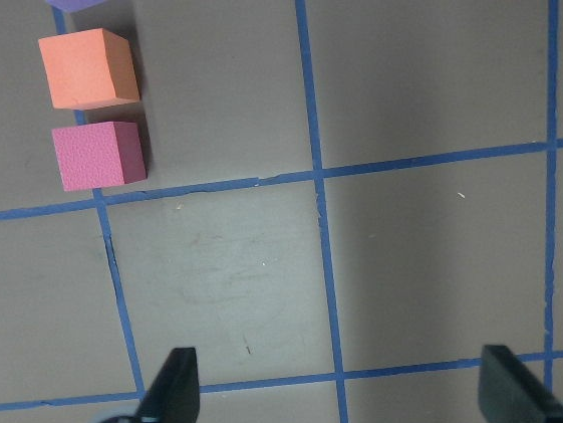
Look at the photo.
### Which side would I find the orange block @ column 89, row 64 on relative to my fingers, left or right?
Left

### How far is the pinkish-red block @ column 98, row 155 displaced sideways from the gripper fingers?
8.3 inches to the left

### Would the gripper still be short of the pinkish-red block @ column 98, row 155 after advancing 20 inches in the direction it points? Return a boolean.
False

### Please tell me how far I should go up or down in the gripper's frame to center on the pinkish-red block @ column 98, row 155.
2.3 inches up

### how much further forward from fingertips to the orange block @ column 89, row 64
Roughly 11.5 inches

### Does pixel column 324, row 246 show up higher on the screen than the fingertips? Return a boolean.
True

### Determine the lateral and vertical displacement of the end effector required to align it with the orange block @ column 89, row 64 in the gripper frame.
8.3 inches to the left, then 5.4 inches up

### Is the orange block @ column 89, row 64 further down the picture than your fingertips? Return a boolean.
False

